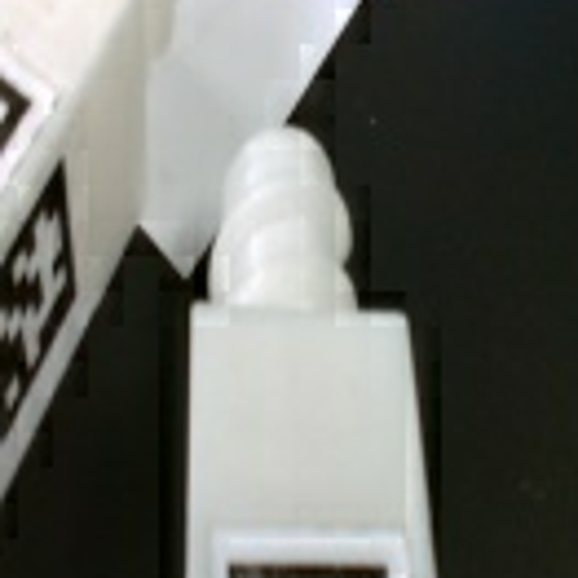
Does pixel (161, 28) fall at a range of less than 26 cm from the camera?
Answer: yes
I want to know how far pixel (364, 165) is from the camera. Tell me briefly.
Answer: Measured from the camera, pixel (364, 165) is 15.1 cm away.
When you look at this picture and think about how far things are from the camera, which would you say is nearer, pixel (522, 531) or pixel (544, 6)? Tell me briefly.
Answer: Of pixel (522, 531) and pixel (544, 6), nearest the camera position is pixel (522, 531).
